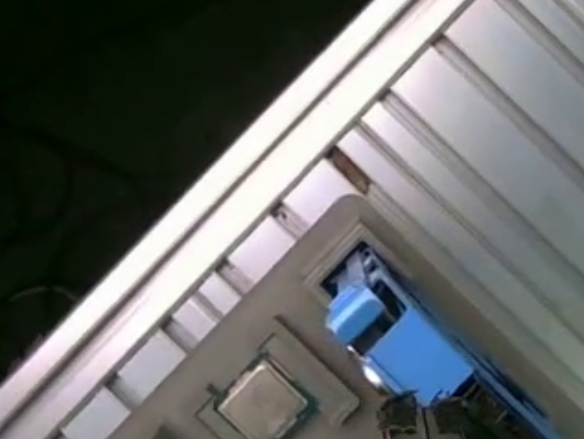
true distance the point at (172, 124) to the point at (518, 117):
902 mm
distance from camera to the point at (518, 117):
364 mm
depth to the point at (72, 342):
382 mm
